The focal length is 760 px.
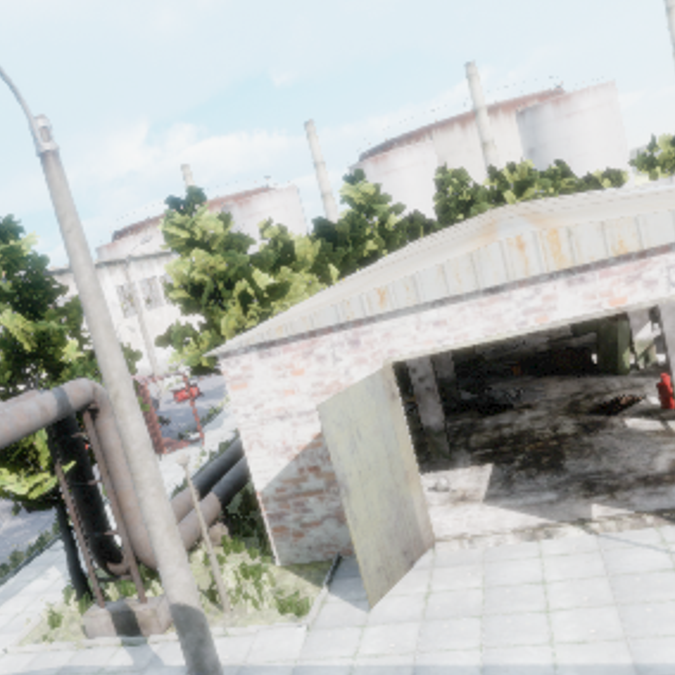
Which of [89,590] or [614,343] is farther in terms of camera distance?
[614,343]

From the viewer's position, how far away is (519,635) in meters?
12.1

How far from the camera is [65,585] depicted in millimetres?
18336

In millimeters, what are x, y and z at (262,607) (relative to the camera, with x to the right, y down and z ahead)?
(-1552, 5442, 14842)

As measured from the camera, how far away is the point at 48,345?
16.4m

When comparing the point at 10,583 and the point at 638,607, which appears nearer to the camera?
the point at 638,607

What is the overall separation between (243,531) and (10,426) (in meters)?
8.70

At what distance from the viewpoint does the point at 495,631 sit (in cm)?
1237

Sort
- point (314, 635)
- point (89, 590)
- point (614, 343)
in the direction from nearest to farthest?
point (314, 635), point (89, 590), point (614, 343)

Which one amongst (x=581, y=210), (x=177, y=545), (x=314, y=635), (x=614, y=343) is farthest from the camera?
(x=614, y=343)

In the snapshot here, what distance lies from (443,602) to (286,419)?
16.0ft

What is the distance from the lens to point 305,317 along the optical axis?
50.8 ft

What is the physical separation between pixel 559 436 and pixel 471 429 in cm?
316

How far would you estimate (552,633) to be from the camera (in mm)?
12004

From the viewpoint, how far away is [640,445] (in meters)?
19.1

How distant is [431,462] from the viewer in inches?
844

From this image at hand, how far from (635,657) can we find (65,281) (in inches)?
1778

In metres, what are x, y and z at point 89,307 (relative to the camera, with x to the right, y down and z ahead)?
(-3.14, -0.35, 9.18)

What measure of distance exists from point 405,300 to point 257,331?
359cm

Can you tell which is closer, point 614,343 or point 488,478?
point 488,478

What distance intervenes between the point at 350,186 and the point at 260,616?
175ft

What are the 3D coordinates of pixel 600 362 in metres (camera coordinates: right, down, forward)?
(8.14, 0.95, 26.28)

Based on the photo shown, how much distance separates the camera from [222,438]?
2935 cm
